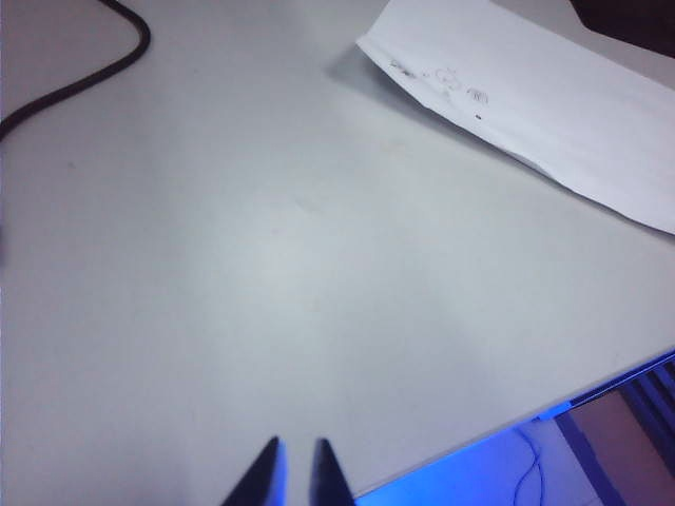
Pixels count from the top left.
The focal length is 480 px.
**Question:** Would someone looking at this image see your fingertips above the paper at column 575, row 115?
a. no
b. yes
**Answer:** a. no

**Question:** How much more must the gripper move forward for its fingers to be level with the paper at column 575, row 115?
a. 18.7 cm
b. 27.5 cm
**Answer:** b. 27.5 cm

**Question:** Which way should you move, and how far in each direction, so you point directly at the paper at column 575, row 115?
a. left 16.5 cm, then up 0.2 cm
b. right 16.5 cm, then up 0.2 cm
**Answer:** b. right 16.5 cm, then up 0.2 cm

